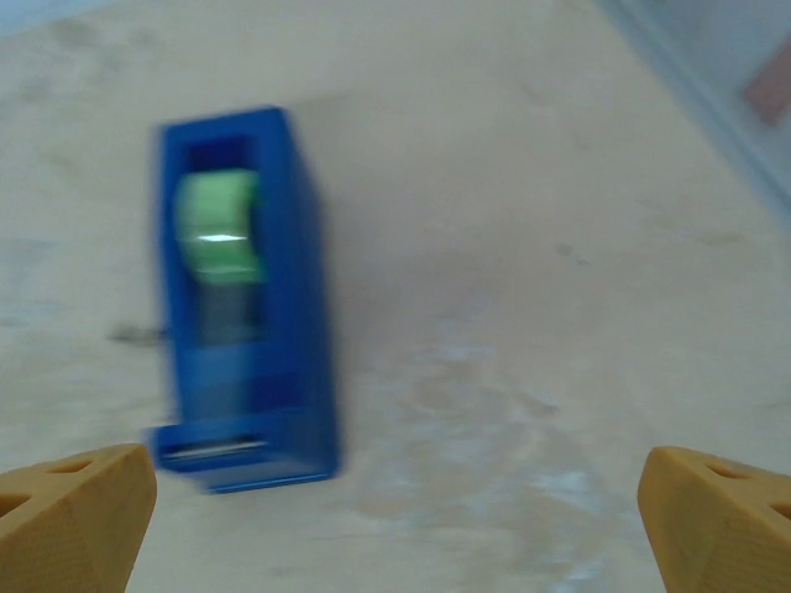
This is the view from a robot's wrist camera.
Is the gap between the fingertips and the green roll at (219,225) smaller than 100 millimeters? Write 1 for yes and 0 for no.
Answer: 0
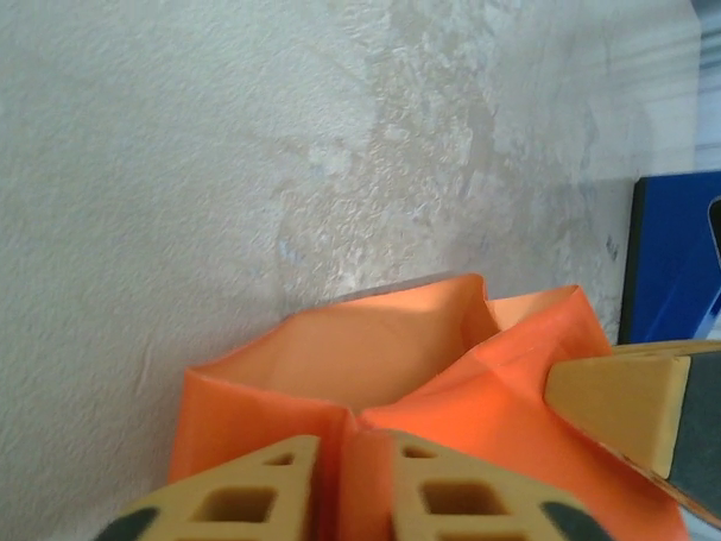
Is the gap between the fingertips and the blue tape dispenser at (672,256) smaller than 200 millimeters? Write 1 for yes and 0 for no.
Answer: 0
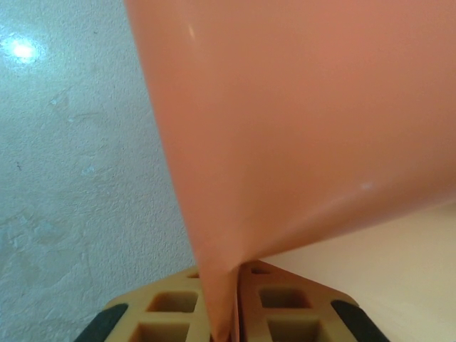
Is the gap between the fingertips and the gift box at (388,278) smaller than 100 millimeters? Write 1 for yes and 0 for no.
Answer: 1
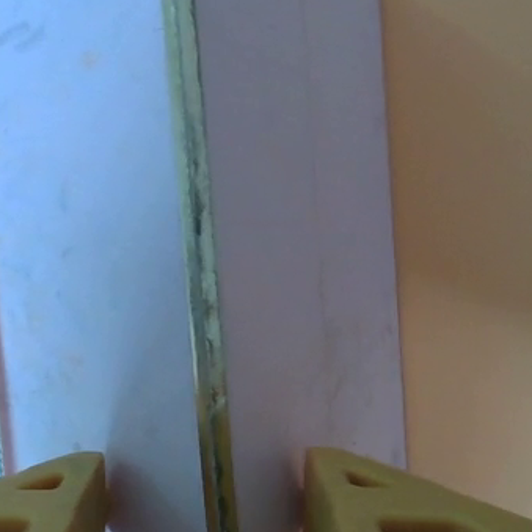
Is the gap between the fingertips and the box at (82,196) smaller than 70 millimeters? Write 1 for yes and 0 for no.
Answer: 1
